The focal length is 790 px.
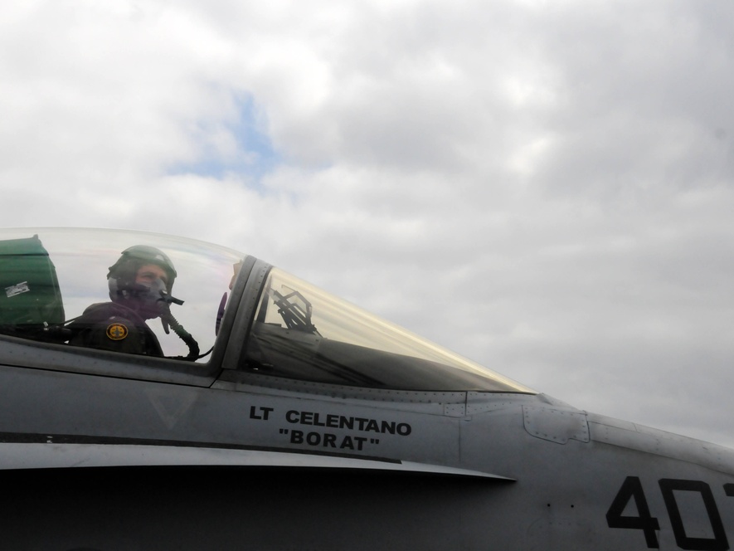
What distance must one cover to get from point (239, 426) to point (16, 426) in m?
1.16

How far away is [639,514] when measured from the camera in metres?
4.21

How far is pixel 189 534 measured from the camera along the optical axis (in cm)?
400

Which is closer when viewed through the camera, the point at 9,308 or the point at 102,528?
the point at 102,528

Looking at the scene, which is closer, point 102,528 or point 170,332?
point 102,528

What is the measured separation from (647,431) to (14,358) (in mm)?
3638

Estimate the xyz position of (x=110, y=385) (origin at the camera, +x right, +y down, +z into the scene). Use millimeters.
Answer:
(-1408, 604, 4304)

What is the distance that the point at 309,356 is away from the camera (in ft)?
15.4

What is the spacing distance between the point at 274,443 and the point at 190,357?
0.74 meters

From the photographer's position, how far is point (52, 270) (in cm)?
491

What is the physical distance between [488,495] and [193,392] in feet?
5.55

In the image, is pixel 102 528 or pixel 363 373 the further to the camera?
pixel 363 373

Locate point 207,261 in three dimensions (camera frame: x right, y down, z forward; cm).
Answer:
(-105, -9, 518)

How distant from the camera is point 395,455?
4.29 metres

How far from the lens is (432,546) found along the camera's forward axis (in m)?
4.10

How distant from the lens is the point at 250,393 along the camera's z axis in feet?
14.4

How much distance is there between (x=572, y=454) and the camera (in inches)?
171

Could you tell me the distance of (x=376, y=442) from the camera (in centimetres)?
431

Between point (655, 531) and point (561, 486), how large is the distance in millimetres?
517

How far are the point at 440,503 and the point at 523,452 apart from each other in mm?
541

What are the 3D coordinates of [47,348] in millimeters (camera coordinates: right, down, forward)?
(-1814, 417, 4443)
